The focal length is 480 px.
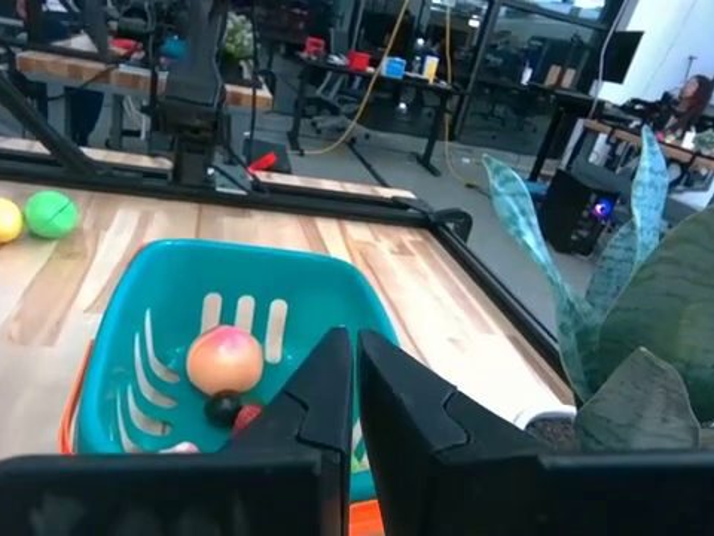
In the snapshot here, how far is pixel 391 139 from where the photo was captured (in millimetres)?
4041

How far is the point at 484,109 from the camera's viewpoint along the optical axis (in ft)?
15.374

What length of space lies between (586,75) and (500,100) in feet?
2.757

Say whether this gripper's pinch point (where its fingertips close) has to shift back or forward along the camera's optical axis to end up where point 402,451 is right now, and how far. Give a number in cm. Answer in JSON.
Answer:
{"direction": "back", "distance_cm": 3.9}

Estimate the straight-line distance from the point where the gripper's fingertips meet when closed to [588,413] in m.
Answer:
0.250

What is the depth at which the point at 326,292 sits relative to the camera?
460 millimetres

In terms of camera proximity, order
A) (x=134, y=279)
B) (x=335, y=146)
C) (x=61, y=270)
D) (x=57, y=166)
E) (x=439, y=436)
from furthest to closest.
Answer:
(x=335, y=146)
(x=57, y=166)
(x=61, y=270)
(x=134, y=279)
(x=439, y=436)

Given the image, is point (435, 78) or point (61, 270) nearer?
point (61, 270)

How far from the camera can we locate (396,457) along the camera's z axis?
0.075 meters

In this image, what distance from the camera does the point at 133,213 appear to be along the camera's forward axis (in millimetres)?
701

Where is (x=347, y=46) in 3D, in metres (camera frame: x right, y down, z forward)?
(-0.076, -1.603, 3.520)

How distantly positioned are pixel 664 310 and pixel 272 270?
30.5 cm

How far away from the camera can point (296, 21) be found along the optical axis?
3426 mm

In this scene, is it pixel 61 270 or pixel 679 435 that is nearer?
pixel 679 435

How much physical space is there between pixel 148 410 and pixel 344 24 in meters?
3.638

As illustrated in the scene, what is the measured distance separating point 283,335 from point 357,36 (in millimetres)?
3553

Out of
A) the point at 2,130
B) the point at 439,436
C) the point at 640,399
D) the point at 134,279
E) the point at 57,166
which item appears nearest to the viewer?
the point at 439,436

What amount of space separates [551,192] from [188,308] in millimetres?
3350

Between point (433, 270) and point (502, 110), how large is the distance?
4.380 metres

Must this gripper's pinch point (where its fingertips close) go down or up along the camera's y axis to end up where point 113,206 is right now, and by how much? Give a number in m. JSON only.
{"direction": "up", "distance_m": 0.112}

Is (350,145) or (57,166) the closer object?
(57,166)

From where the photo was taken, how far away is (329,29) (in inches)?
137.39

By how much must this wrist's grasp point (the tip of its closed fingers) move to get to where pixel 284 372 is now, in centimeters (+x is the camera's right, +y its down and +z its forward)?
(-6.8, 7.9, 33.9)

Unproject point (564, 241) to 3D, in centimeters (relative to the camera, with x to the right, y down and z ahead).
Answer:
(129.1, -16.4, 315.8)

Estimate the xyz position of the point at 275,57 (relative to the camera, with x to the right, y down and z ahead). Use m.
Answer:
(-0.588, -1.519, 3.458)

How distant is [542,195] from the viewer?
3.626 m

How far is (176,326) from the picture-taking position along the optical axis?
433mm
